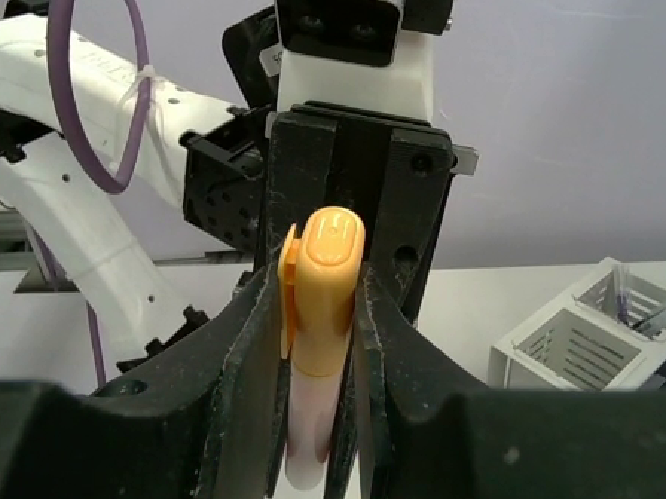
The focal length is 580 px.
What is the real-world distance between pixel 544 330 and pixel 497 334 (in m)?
0.159

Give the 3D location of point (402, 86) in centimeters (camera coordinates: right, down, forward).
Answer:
(2.5, -5.9, 20.6)

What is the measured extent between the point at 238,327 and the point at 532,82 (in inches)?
27.12

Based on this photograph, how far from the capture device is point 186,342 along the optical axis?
9.8 centimetres

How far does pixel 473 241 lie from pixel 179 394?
2.619ft

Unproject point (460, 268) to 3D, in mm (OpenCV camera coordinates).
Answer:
(189, 27, 866)

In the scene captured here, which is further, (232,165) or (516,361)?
(516,361)

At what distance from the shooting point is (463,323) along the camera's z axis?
70.0cm

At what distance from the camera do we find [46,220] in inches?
17.97

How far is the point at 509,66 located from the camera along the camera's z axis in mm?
692

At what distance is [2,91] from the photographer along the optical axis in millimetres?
381

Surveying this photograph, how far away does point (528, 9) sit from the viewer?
0.653 metres

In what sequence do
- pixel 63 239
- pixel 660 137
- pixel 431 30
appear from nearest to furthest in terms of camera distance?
pixel 431 30 < pixel 63 239 < pixel 660 137

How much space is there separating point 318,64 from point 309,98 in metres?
0.013

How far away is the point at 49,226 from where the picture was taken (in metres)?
0.460

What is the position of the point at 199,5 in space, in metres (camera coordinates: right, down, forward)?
(-0.154, -0.284, 0.663)

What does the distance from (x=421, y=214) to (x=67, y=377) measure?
0.613 meters

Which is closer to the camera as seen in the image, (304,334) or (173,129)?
(304,334)

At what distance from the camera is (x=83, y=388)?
666 mm

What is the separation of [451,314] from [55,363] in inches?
18.82

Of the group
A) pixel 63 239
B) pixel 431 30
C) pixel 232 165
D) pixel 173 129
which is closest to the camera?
pixel 431 30

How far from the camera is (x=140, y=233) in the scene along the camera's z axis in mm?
843

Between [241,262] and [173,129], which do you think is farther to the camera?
[241,262]
